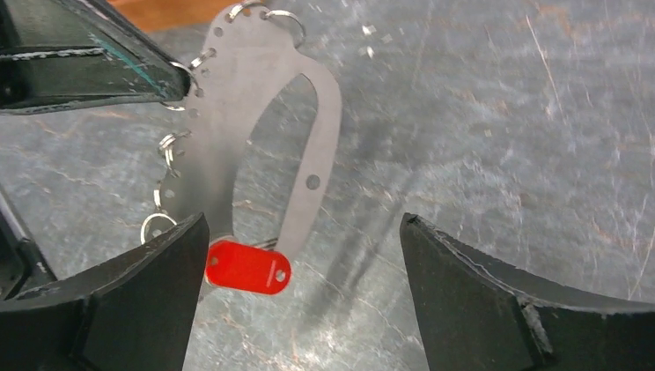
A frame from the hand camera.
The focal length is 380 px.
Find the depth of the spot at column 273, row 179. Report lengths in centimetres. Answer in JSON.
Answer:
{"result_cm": 30.7}
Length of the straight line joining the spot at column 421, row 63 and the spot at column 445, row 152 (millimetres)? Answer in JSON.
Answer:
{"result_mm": 81}
